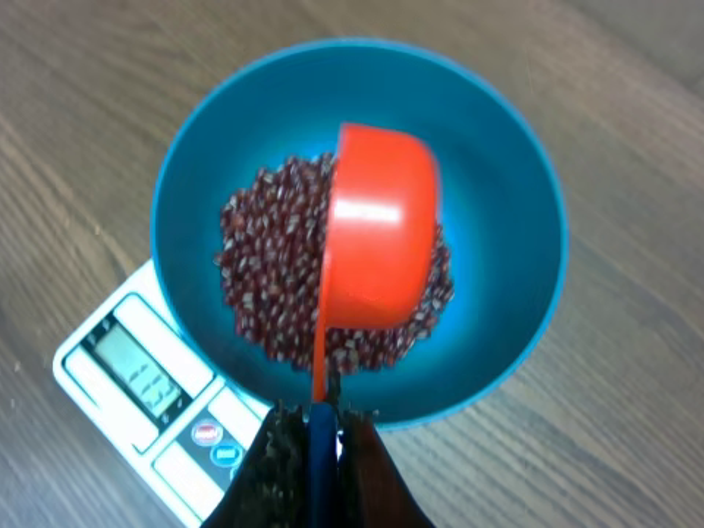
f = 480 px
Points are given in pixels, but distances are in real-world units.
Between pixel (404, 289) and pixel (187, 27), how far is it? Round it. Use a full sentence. distance from pixel (187, 27) to pixel (404, 289) is roughly 30 cm
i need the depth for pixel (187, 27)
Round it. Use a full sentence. From where the picture was taken, pixel (187, 27) is about 34 cm away.
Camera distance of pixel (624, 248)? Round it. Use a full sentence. In camera coordinates, pixel (624, 248) has a depth of 32 cm.
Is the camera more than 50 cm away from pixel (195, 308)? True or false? false
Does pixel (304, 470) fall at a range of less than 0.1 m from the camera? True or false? true
